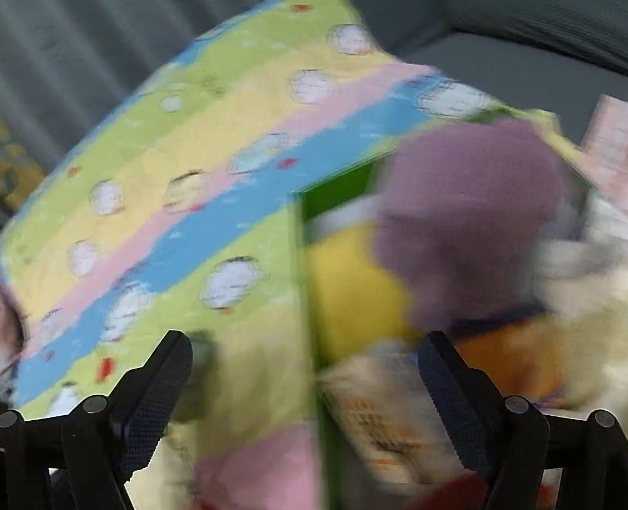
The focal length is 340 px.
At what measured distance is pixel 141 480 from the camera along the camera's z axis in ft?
0.837

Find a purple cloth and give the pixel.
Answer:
(469, 218)

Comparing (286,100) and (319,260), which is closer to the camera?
(319,260)

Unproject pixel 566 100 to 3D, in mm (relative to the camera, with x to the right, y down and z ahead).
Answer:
(332, -197, 323)

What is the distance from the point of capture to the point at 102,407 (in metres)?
0.067

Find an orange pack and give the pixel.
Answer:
[503,357]

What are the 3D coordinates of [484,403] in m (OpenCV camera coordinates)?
(0.043, 0.038, 0.073)

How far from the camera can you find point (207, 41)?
57.4 cm

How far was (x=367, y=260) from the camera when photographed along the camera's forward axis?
19.9cm

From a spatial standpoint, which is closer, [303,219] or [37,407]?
[303,219]

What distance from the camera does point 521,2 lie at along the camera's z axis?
383 millimetres

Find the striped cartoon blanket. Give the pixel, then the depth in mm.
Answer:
(198, 141), 589 mm

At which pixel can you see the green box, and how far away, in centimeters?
(309,252), 22.8 centimeters

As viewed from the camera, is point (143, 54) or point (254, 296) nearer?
point (254, 296)

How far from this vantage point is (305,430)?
229mm

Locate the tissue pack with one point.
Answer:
[380,423]

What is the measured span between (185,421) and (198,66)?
0.603 meters

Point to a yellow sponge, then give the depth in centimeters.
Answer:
(352, 295), 19.4 centimeters

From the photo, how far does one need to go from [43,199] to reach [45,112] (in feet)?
1.362

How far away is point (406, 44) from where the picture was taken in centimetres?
60.4

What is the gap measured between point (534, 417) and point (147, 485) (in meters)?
0.339

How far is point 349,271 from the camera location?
0.202 meters

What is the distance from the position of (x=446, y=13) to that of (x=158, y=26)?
2.580ft
